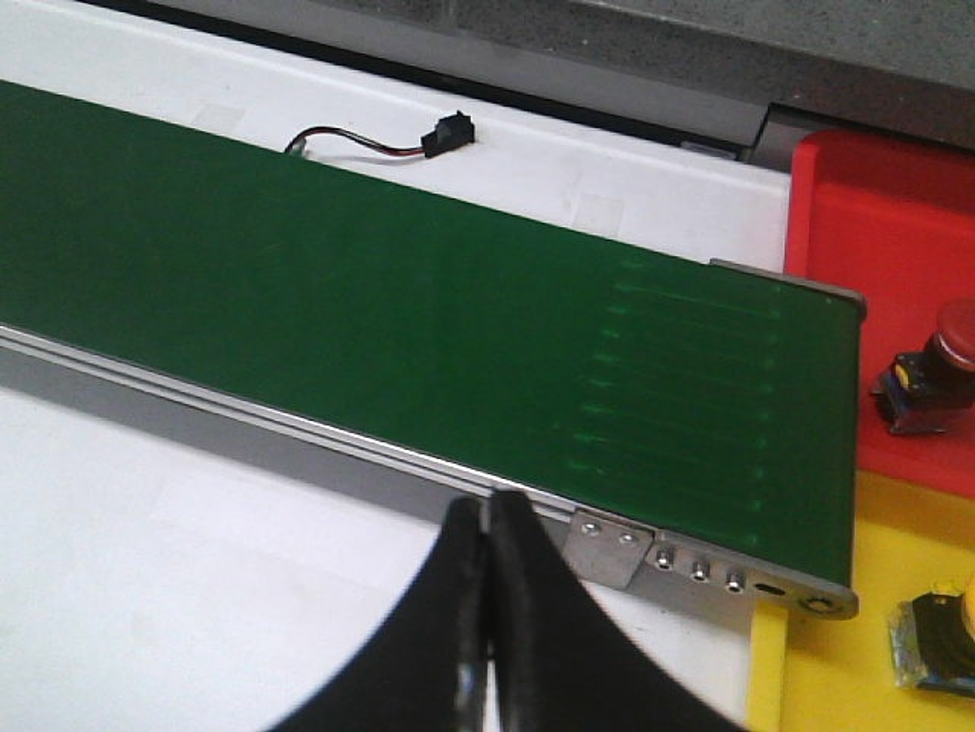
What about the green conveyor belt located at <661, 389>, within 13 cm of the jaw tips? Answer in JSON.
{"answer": false}
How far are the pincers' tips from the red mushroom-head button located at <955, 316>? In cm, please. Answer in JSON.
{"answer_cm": 32.9}
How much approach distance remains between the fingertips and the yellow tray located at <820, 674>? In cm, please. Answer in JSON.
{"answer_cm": 16.8}
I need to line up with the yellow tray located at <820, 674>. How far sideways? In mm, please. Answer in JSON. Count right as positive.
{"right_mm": 146}
